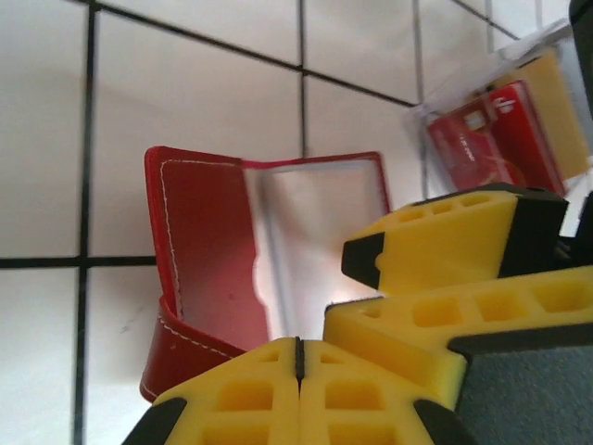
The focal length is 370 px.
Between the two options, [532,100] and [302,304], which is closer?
[302,304]

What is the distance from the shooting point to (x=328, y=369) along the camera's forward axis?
74 millimetres

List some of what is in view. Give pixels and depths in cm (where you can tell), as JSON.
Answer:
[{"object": "clear plastic box", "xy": [435, 107]}, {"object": "credit cards", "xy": [486, 134], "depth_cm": 22.7}]

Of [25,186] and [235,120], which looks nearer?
[25,186]

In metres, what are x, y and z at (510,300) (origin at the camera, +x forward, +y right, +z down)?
(0.077, 0.046, 0.016)

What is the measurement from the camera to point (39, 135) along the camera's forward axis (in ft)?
0.421

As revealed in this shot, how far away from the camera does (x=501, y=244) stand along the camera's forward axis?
12.9cm

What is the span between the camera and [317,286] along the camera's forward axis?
7.37 inches

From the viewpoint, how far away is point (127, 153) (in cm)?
14.4

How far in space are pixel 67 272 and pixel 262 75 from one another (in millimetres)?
124

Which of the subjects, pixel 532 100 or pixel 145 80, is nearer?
pixel 145 80

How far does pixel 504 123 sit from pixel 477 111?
0.058 feet

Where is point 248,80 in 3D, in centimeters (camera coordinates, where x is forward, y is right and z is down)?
(17.8, -2.2, -7.0)

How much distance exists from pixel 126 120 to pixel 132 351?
0.297 feet

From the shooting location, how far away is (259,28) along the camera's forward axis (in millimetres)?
183

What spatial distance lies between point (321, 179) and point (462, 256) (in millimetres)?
88

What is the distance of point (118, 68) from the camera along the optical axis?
0.475ft

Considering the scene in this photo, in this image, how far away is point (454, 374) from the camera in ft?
0.215
